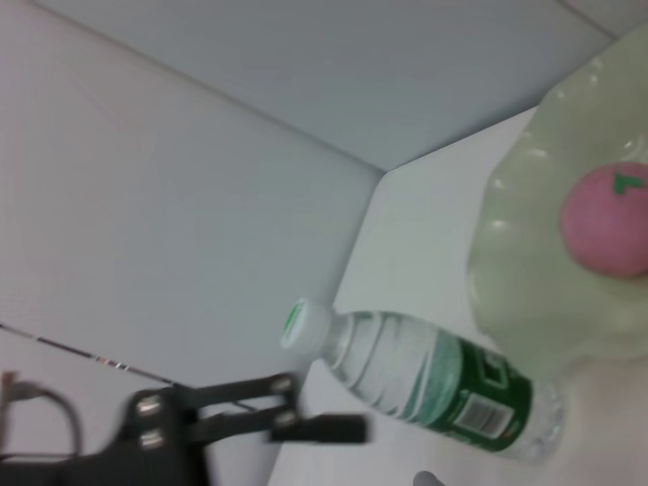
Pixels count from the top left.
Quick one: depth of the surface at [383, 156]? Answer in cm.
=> approximately 79.3 centimetres
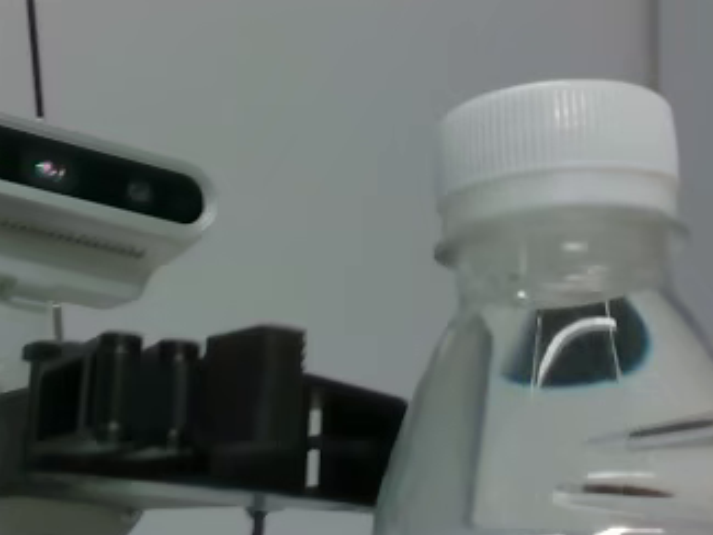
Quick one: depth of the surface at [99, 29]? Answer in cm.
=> approximately 73.0 centimetres
